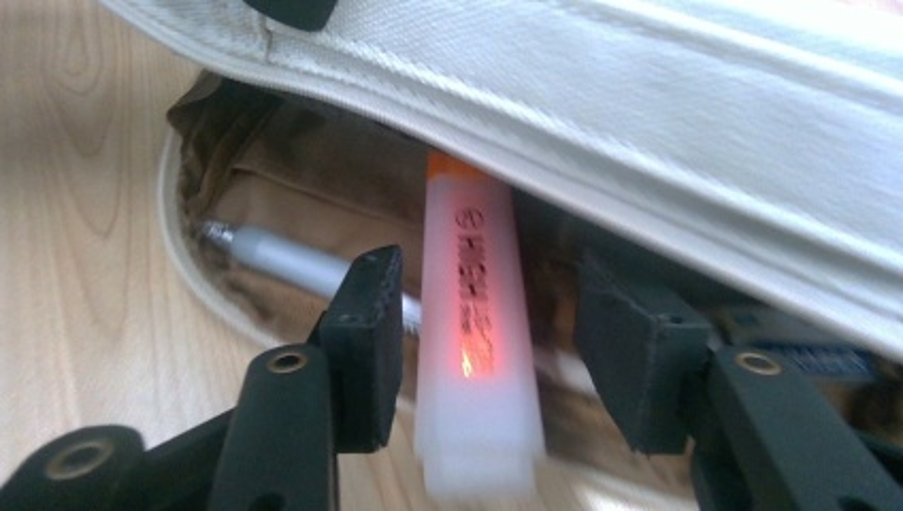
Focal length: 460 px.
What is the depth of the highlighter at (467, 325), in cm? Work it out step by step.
Physical span ≈ 2.1 cm
Endpoints: (422, 325), (527, 325)
Apparent span = 527 − 422 = 105 px
Depth = focal length × physical span / apparent span = 460 × 2.1 / 105 = 9.2 cm
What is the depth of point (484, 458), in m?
0.090
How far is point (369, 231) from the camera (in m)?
0.148
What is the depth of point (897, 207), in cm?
6.6
